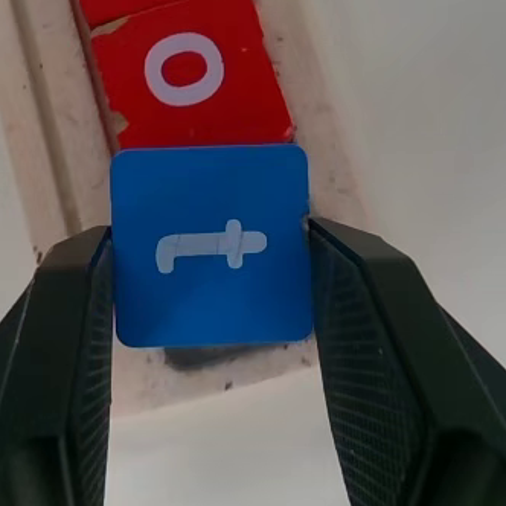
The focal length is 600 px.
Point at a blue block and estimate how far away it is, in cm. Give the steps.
Location: (227, 281)
Endpoints: (207, 148), (215, 343)
Size in the image = √((215 - 207)² + (343 - 148)²) = 195 px
Real size ≈ 3.0 cm
Depth = focal length × real size / size in the image = 600 × 3.0 / 195 = 9.2 cm
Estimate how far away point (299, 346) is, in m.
0.11
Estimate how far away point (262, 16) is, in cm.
11.6
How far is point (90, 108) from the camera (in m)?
0.12
